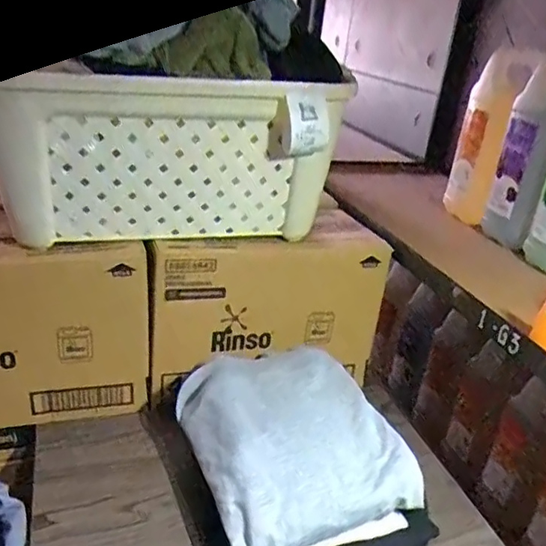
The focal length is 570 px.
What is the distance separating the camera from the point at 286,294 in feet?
3.080

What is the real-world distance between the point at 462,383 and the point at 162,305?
25.05 inches

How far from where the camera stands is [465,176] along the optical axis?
3.646 feet

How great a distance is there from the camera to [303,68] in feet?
2.995

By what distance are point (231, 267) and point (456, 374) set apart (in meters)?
0.556

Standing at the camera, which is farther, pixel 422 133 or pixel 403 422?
pixel 422 133

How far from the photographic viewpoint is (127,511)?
75.2 centimetres

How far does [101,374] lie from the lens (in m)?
1.077

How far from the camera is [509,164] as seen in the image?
0.995 m

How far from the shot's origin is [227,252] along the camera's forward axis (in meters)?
0.891

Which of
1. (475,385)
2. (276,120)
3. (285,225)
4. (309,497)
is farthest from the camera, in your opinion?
(475,385)

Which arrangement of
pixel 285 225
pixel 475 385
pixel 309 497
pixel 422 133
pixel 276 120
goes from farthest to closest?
pixel 422 133 > pixel 475 385 > pixel 285 225 > pixel 276 120 > pixel 309 497

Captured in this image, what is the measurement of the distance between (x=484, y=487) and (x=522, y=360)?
28.4 cm

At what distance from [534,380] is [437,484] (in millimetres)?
285

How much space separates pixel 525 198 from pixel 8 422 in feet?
3.016

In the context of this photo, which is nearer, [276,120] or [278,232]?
[276,120]

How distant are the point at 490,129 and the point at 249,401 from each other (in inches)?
26.36

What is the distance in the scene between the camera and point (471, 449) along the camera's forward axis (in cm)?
114.2

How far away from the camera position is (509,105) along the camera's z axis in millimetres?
1039

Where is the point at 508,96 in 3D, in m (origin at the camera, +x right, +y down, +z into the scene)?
(0.420, -0.314, 1.038)

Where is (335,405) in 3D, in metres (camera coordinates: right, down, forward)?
(0.088, 0.186, 0.799)

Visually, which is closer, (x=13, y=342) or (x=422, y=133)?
(x=13, y=342)

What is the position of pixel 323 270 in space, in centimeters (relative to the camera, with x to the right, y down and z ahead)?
(8.3, -0.4, 94.0)
